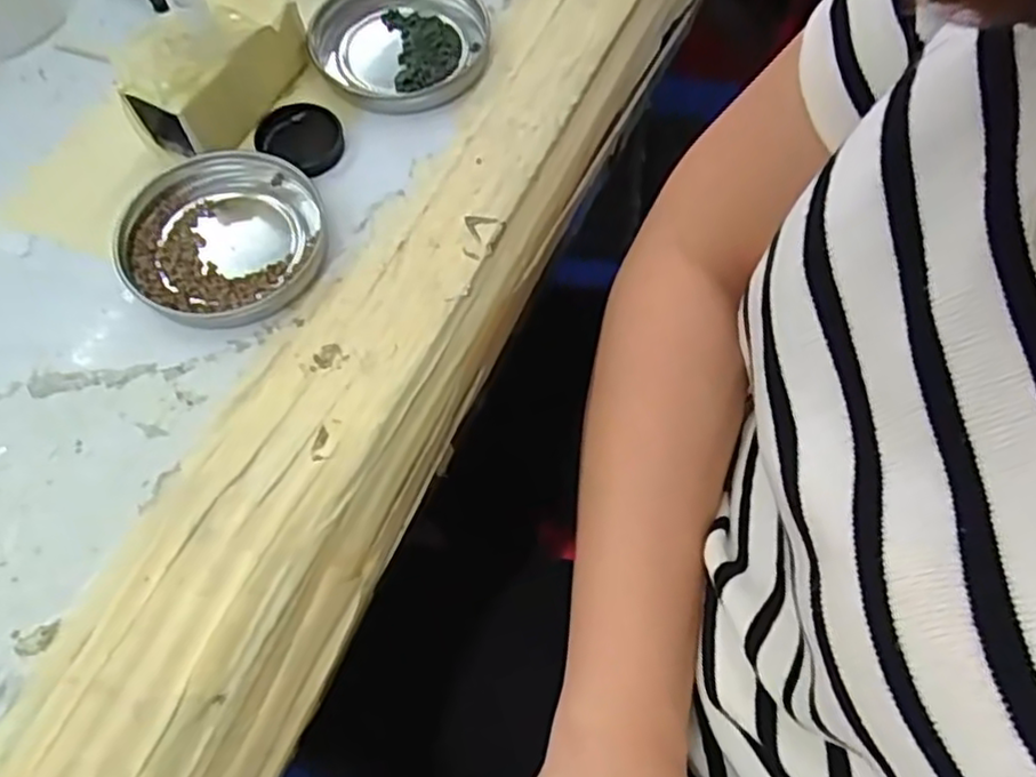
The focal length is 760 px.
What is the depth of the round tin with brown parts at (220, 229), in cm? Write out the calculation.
Endpoints: (114, 239), (328, 239)
Actual span ≈ 8.5 cm
Apparent span = 328 − 114 = 214 px
Depth = focal length × actual span ÷ apparent span = 760 × 8.5 ÷ 214 = 30.2 cm
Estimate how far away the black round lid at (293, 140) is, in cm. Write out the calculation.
Endpoints: (263, 117), (342, 158)
Actual span ≈ 3.8 cm
Apparent span = √((342 − 263)² + (158 − 117)²) = 89 px
Depth = focal length × actual span ÷ apparent span = 760 × 3.8 ÷ 89 = 32.4 cm
